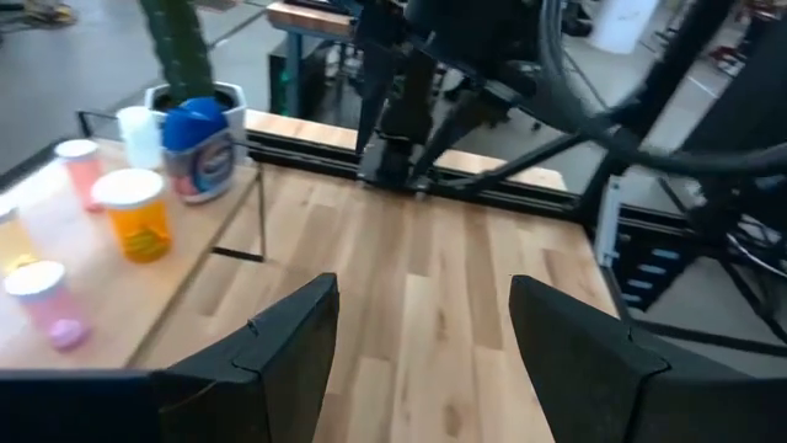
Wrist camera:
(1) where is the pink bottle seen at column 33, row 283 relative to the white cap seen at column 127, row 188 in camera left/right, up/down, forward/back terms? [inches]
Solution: left: 0.3; down: 2.4; back: 2.8
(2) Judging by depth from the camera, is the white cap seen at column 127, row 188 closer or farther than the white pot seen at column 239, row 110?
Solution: closer
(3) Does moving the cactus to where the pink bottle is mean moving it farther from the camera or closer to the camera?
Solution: closer
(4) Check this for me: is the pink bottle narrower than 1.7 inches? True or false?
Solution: true
